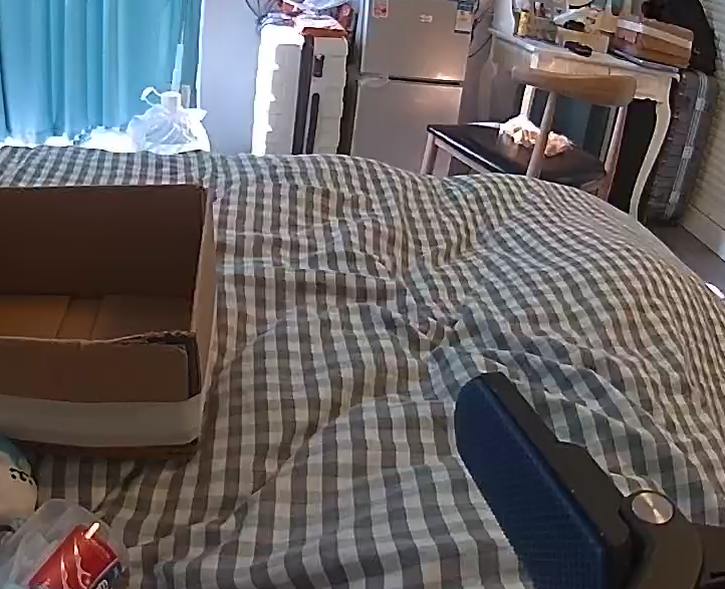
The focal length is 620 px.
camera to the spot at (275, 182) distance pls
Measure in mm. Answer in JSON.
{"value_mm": 705}
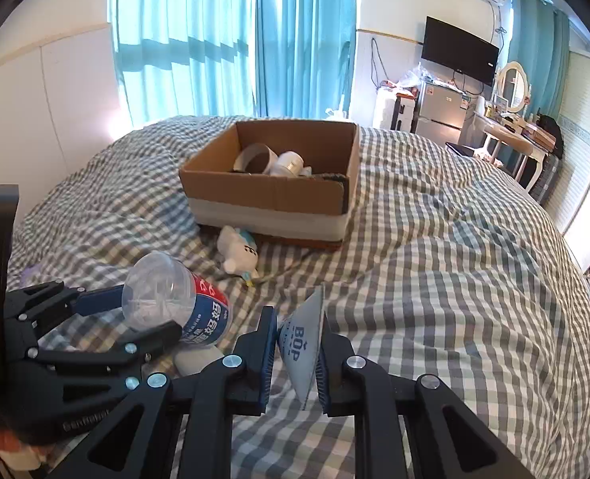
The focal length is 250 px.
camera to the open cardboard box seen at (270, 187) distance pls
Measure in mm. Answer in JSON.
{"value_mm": 268}
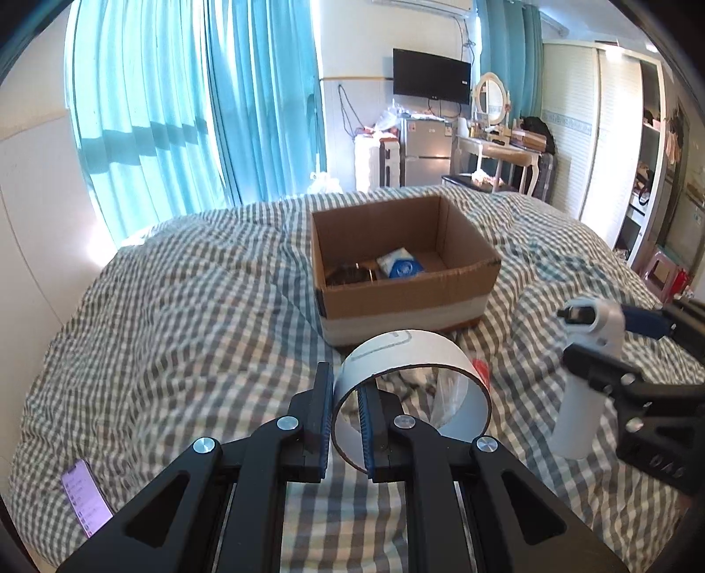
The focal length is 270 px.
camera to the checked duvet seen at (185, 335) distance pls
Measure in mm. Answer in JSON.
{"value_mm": 279}
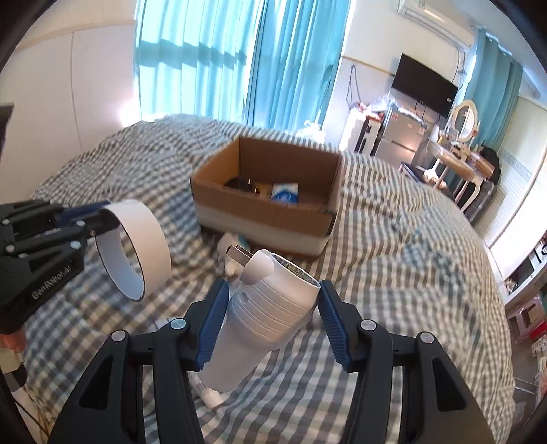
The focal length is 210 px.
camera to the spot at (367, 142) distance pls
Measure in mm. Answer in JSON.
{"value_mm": 1664}
